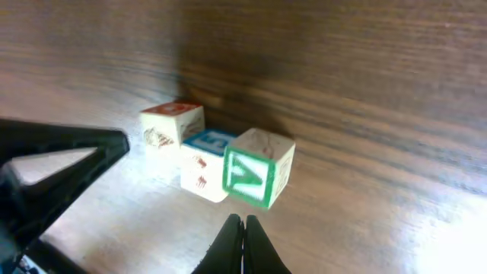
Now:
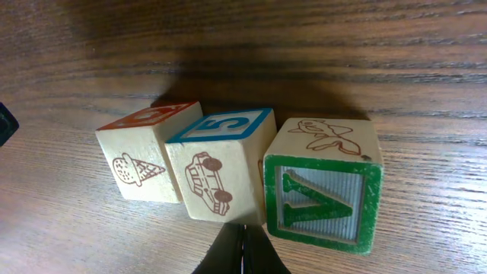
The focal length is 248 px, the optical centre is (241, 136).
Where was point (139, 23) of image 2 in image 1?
[177, 51]
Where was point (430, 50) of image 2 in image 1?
[326, 109]
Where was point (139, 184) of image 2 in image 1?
[158, 148]
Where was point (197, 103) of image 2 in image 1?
[201, 107]
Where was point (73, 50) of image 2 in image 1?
[132, 55]
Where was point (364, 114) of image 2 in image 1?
[292, 136]
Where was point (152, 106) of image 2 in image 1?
[173, 101]
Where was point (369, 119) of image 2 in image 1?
[293, 139]
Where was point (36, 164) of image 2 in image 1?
[85, 121]
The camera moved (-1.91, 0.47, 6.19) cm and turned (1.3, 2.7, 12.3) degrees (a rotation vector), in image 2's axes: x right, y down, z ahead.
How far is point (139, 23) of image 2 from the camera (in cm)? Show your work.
Match in image 1: (177, 51)
Lens distortion: small
With the camera's turn undone = (177, 51) rotated by (-1.3, -2.7, -12.3) degrees = (149, 73)
Disparity in y = 73 - 23 = 50 px
Pixels from centre = 73 - 136 = -63 px
Depth = (focal length × move down - pixels from centre × move ahead) / disparity = (248 × 0.47 - (-63) × 6.19) / 50 = (116.56 - (-389.97)) / 50 = 506.53 / 50 = 10.1 cm
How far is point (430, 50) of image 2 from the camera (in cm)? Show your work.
Match in image 1: (326, 109)
Lens distortion: small
With the camera's turn undone = (326, 109) rotated by (-1.3, -2.7, -12.3) degrees = (306, 99)
Disparity in x = 306 - 430 = -124 px
Pixels from centre = 306 - 241 = 65 px
Depth = (focal length × move right - pixels from centre × move ahead) / disparity = (248 × (-1.91) - 65 × 6.19) / (-124) = (-473.68 - 402.35) / (-124) = -876.03 / (-124) = 7.1 cm
